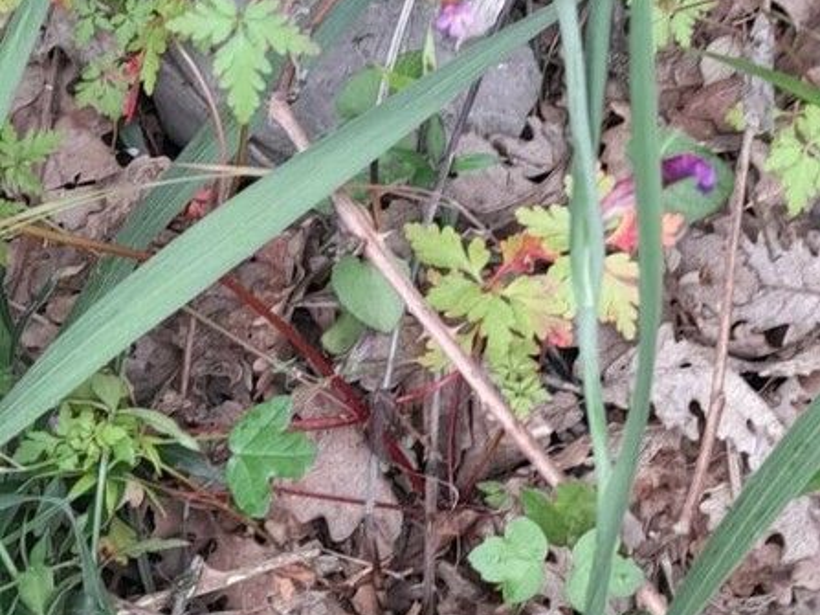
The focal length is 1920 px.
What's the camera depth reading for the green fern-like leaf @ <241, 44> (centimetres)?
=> ~62.7 centimeters.
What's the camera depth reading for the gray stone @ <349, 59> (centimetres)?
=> ~78.7 centimeters.
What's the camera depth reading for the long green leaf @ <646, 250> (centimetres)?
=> ~47.5 centimeters.
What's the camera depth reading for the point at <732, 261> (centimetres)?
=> ~72.7 centimeters.
